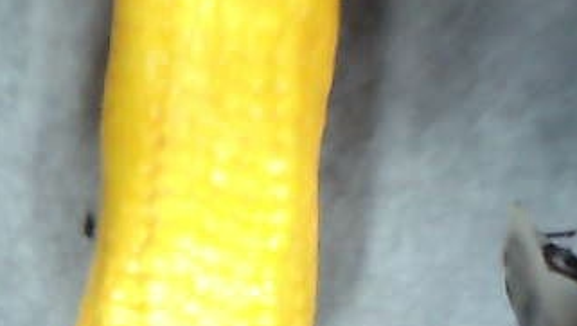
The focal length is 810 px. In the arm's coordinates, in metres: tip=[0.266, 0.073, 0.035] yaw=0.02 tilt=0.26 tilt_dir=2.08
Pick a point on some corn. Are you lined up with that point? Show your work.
Corn: at (211, 112)
Going straight down, the gripper lands at: (232, 247)
Gap right in the image ≈ -0.004 m
Gap up in the image ≈ 0.023 m
Image right, in the arm's axes = (cos(yaw), sin(yaw)) = (cos(0.02), sin(0.02)) = (1.000, 0.020)
Image up, in the arm's axes = (-sin(yaw), cos(yaw)) = (-0.020, 1.000)
Move = gap right × image right + gap up × image up = -0.004 × (1.000, 0.020) + 0.023 × (-0.020, 1.000) = (-0.004, 0.023) m
New position = tip + move = (0.266, 0.073) + (-0.004, 0.023) = (0.262, 0.096) m
Length of the move = √((-0.004)² + 0.023²) = 0.023 m
Lined up (within 0.02 m)? 0.023 ≥ 0.02, so no
